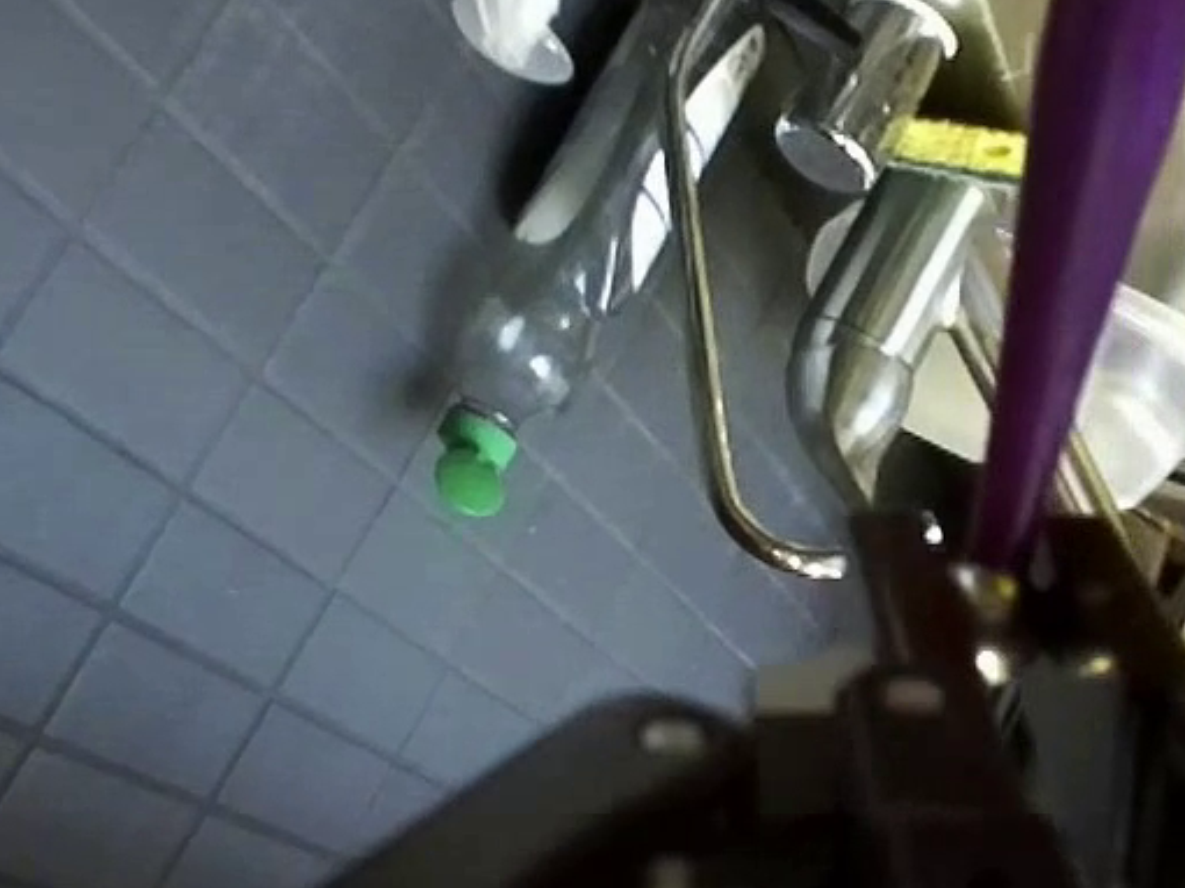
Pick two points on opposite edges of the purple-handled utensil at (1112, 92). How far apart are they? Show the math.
True span ≈ 1.2 cm
Opposite edges: (1037, 72), (1178, 111)
Span in pixels = sqrt((1178 - 1037)^2 + (111 - 72)^2) = 146 px
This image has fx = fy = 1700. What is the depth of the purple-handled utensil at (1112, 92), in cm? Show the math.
Distance = focal length * true span / span in pixels = 1700 * 1.2 / 146 = 14.0 cm
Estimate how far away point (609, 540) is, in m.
0.847
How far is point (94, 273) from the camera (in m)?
0.537
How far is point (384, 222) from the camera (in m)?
0.641
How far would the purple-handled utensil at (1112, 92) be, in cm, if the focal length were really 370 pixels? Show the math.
Distance = focal length * true span / span in pixels = 370 * 1.2 / 146 = 3.0 cm
